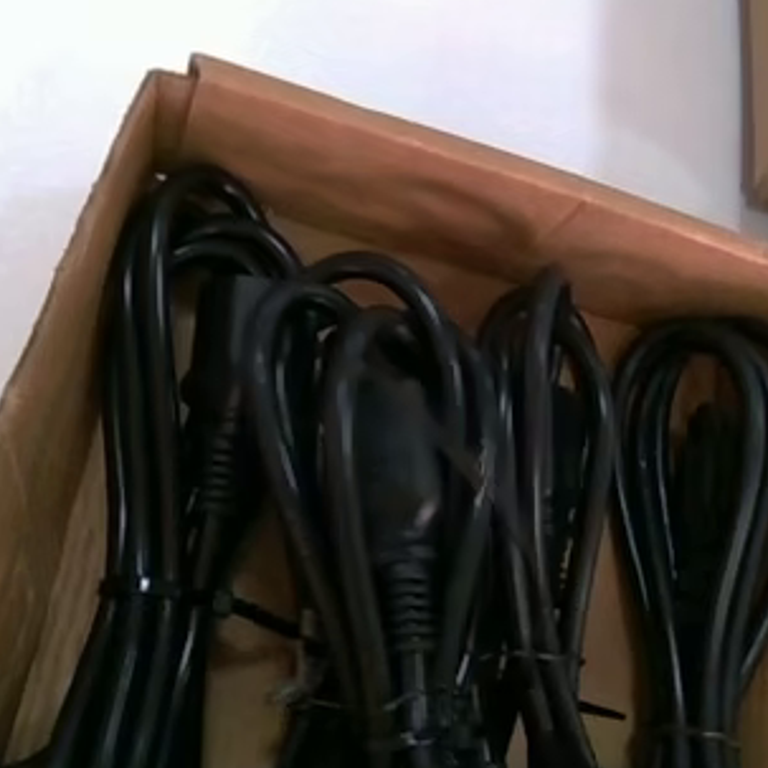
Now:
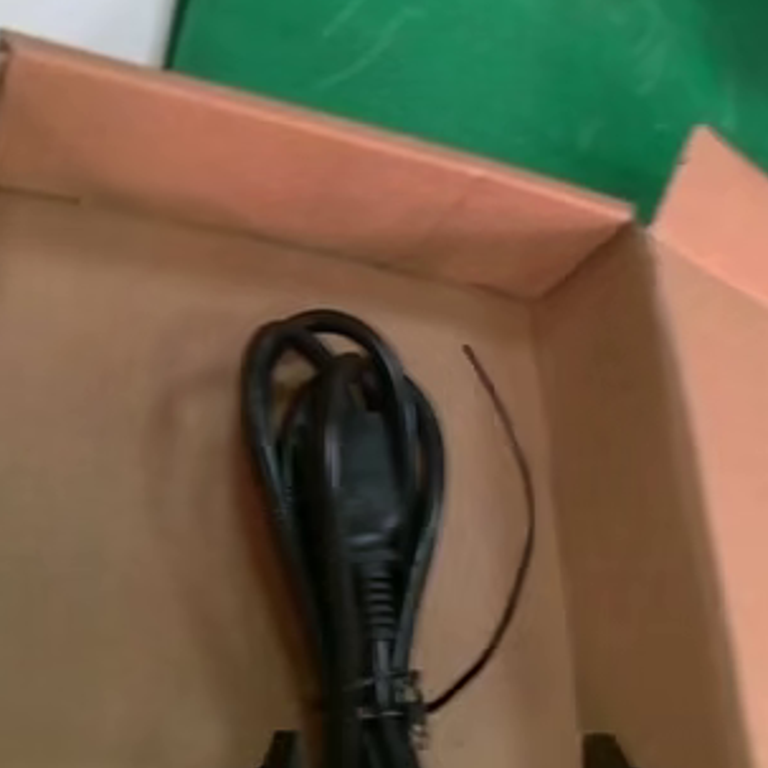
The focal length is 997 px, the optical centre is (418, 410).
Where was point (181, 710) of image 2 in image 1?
out of view
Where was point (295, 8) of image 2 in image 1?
out of view
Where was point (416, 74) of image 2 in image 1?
out of view
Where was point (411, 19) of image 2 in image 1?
out of view
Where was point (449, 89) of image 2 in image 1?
out of view
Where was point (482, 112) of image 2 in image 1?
out of view
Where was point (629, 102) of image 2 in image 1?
out of view
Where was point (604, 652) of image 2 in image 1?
out of view
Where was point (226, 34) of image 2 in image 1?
out of view
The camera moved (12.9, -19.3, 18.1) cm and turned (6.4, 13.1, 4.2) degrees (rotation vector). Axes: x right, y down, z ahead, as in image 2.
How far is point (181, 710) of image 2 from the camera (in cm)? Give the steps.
Match in image 1: out of view, so can't triangulate
Depth ≈ 23.0 cm
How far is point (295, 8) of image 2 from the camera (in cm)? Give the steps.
Match in image 1: out of view, so can't triangulate
Depth ≈ 33.1 cm
